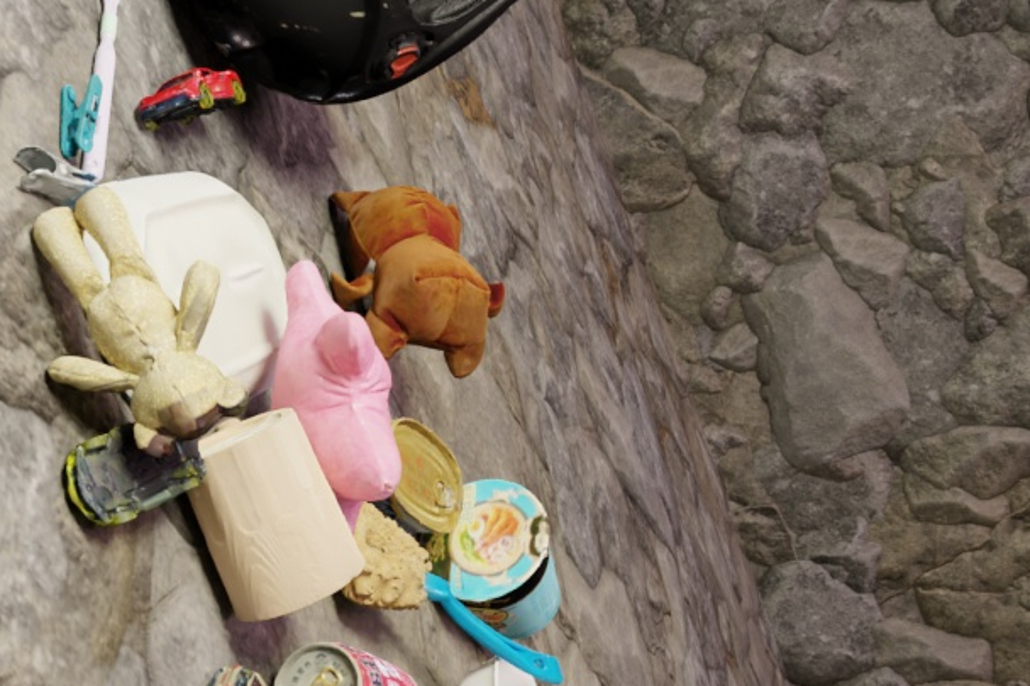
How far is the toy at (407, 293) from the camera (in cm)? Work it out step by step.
Endpoints: (391, 185), (390, 358)
True span ≈ 14.3 cm
Apparent span = √((391 - 390)² + (358 - 185)²) = 173 px
Focal length ≈ 1550 px
Depth = focal length · true span / apparent span = 1550 · 14.3 / 173 = 128.1 cm
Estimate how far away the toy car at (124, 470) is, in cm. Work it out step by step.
Endpoints: (65, 498), (197, 443)
True span ≈ 7.7 cm
Apparent span = √((197 - 65)² + (498 - 443)²) = 143 px
Depth = focal length · true span / apparent span = 1550 · 7.7 / 143 = 83.5 cm
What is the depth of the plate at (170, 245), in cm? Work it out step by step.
Endpoints: (128, 178), (255, 393)
True span ≈ 16.0 cm
Apparent span = √((255 - 128)² + (393 - 178)²) = 250 px
Depth = focal length · true span / apparent span = 1550 · 16.0 / 250 = 99.2 cm
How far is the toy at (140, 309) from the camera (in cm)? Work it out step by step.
Endpoints: (36, 220), (244, 404)
True span ≈ 14.9 cm
Apparent span = √((244 - 36)² + (404 - 220)²) = 278 px
Depth = focal length · true span / apparent span = 1550 · 14.9 / 278 = 83.1 cm
